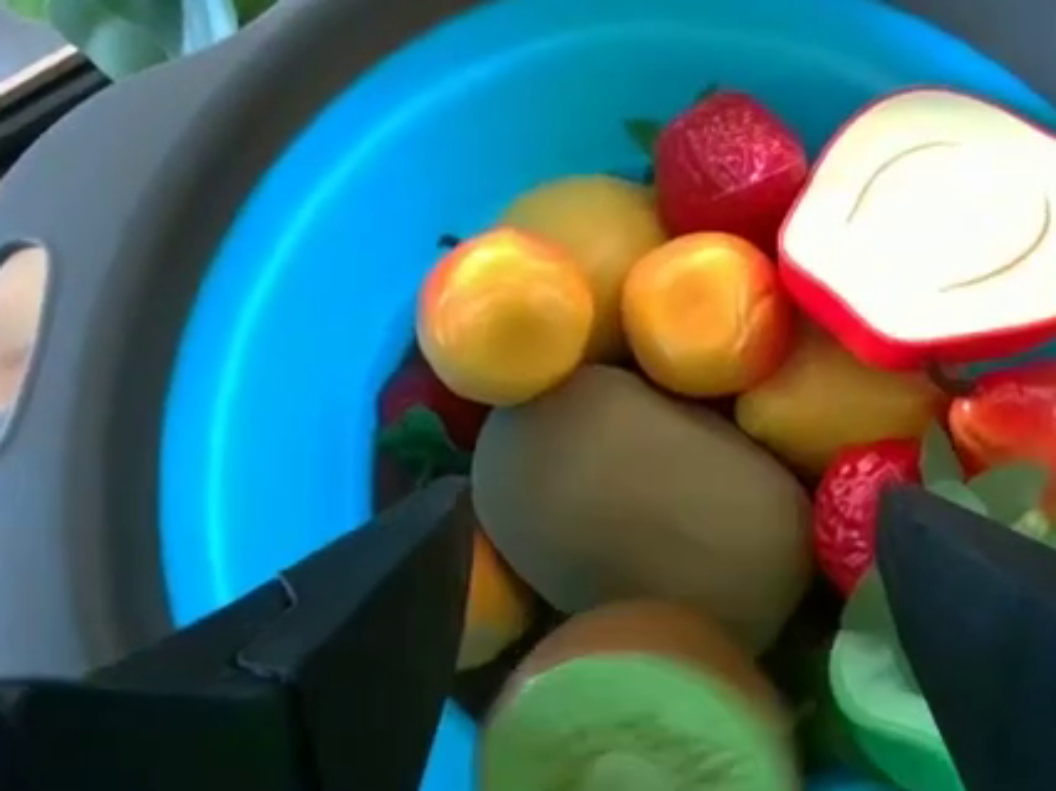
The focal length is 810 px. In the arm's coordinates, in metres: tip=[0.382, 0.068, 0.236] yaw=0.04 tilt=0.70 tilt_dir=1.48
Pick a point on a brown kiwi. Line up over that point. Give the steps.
Brown kiwi: pixel (645, 494)
Going straight down, the gripper lands at: (633, 562)
Offset right in the picture ≈ 0.001 m
Offset up in the picture ≈ 0.012 m
Picture right, in the arm's axes = (cos(yaw), sin(yaw)) = (cos(0.04), sin(0.04)) = (0.999, 0.040)
Picture up, in the arm's axes = (-sin(yaw), cos(yaw)) = (-0.040, 0.999)
Move = offset right × picture right + offset up × picture up = 0.001 × (0.999, 0.040) + 0.012 × (-0.040, 0.999) = (0.001, 0.012) m
Goal = tip + move = (0.382, 0.068) + (0.001, 0.012) = (0.383, 0.080) m
Distance to move = √(0.001² + 0.012²) = 0.012 m
Already lined up (within 0.02 m)? 0.012 < 0.02, so yes
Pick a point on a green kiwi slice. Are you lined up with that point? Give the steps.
Green kiwi slice: pixel (633, 717)
Going straight down, the gripper lands at: (633, 562)
Offset right in the picture ≈ -0.004 m
Offset up in the picture ≈ -0.025 m
Picture right, in the arm's axes = (cos(yaw), sin(yaw)) = (cos(0.04), sin(0.04)) = (0.999, 0.040)
Picture up, in the arm's axes = (-sin(yaw), cos(yaw)) = (-0.040, 0.999)
Move = offset right × picture right + offset up × picture up = -0.004 × (0.999, 0.040) + (-0.025) × (-0.040, 0.999) = (-0.003, -0.025) m
Goal = tip + move = (0.382, 0.068) + (-0.003, -0.025) = (0.379, 0.043) m
Distance to move = √((-0.003)² + (-0.025)²) = 0.025 m
Lined up (within 0.02 m)? 0.025 ≥ 0.02, so no
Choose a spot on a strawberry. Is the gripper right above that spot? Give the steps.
Strawberry: pixel (732, 162)
Going straight down, the gripper lands at: (633, 562)
Offset right in the picture ≈ 0.017 m
Offset up in the picture ≈ 0.073 m
Picture right, in the arm's axes = (cos(yaw), sin(yaw)) = (cos(0.04), sin(0.04)) = (0.999, 0.040)
Picture up, in the arm's axes = (-sin(yaw), cos(yaw)) = (-0.040, 0.999)
Move = offset right × picture right + offset up × picture up = 0.017 × (0.999, 0.040) + 0.073 × (-0.040, 0.999) = (0.014, 0.074) m
Goal = tip + move = (0.382, 0.068) + (0.014, 0.074) = (0.396, 0.142) m
Distance to move = √(0.014² + 0.074²) = 0.075 m
Lined up (within 0.02 m)? 0.075 ≥ 0.02, so no
